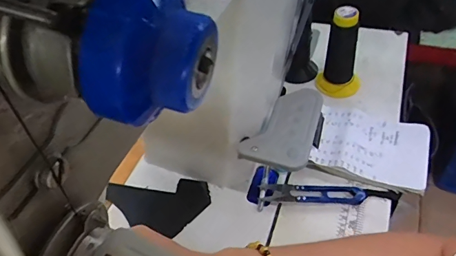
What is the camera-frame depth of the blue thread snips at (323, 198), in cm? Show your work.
Opposite edges: (264, 189), (366, 192)
Physical span across the view ≈ 12.0 cm
Apparent span = sqrt((366 - 264)^2 + (192 - 189)^2) = 102 px
Focal length ≈ 390 px
Distance from the camera = focal length * physical span / apparent span = 390 * 12.0 / 102 = 45.9 cm
